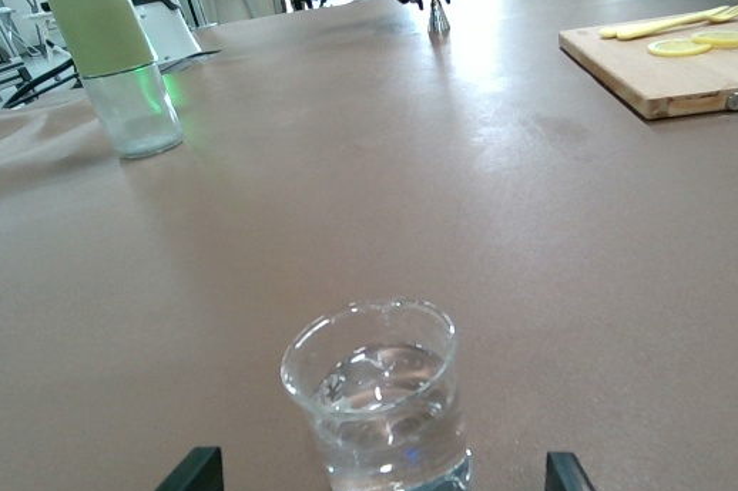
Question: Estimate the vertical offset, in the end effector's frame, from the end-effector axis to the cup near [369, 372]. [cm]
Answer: 2.1 centimeters up.

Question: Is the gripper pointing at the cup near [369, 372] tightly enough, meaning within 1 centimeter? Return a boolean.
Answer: False

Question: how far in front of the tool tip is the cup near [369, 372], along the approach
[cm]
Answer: 1.9 centimeters.

